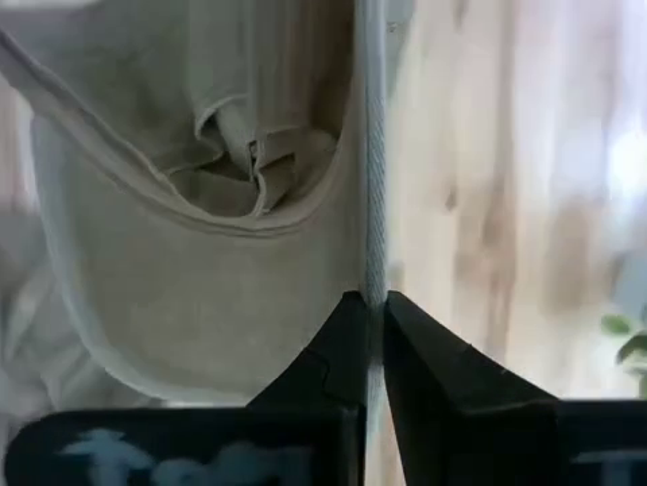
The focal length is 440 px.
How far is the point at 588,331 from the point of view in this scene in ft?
1.340

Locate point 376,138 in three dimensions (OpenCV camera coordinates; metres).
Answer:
(0.012, -0.024, 0.102)

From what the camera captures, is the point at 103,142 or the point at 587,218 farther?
the point at 587,218

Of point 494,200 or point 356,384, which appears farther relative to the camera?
point 494,200

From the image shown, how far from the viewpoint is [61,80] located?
271 mm

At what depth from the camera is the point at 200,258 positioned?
0.891ft

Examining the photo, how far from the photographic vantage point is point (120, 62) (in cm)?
27.8

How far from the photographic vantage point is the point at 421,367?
70 millimetres

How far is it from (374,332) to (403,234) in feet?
0.868

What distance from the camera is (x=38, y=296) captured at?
301 mm

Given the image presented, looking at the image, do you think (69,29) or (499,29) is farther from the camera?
(499,29)

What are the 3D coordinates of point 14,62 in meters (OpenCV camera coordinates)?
(-0.188, -0.110, 0.271)

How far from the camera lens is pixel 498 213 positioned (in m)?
0.368

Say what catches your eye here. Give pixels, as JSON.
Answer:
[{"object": "hat", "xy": [221, 290]}]

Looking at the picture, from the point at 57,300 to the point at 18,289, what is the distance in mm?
24

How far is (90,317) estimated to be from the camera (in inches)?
10.81

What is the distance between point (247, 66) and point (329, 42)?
0.054 meters

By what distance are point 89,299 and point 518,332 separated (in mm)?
347
